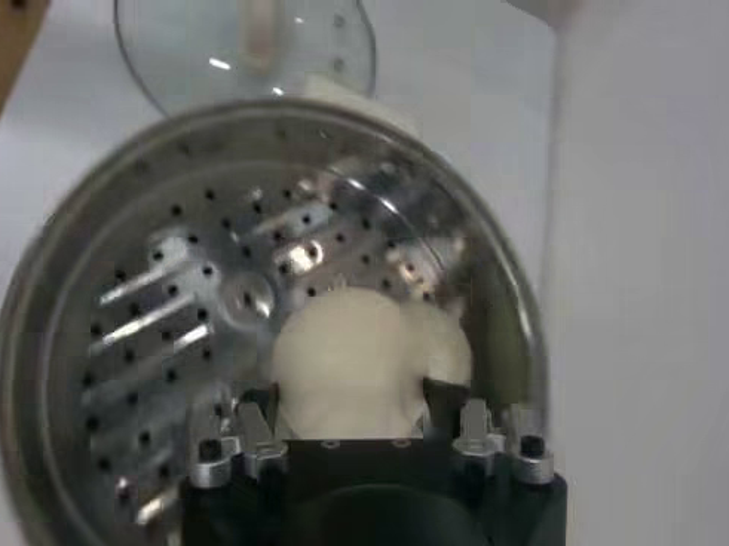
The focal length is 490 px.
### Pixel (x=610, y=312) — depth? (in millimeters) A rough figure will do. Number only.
519

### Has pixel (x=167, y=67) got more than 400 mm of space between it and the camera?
Yes

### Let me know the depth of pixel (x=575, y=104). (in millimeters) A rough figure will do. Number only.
651

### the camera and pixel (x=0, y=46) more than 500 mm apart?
Yes

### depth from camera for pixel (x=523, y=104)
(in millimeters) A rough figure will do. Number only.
662

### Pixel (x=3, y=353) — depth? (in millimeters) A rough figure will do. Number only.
200

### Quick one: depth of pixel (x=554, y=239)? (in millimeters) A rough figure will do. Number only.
618

